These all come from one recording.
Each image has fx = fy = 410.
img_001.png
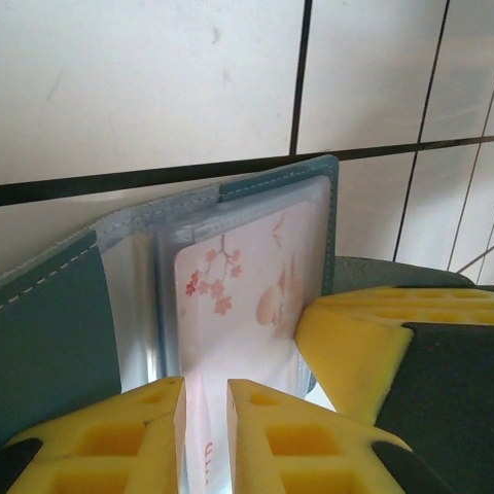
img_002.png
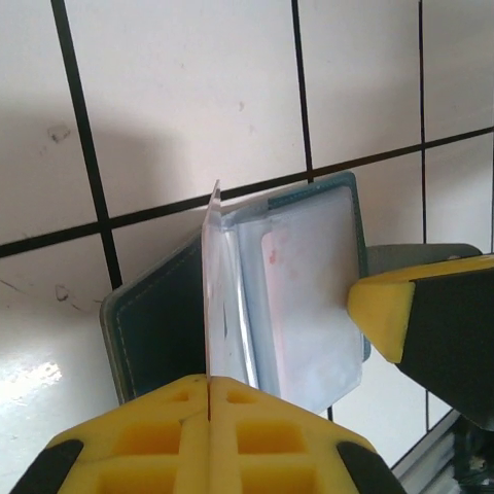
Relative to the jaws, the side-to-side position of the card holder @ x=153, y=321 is 1.5 centimeters left.
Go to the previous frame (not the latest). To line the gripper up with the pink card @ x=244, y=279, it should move 1.0 centimeters right and 1.5 centimeters up.
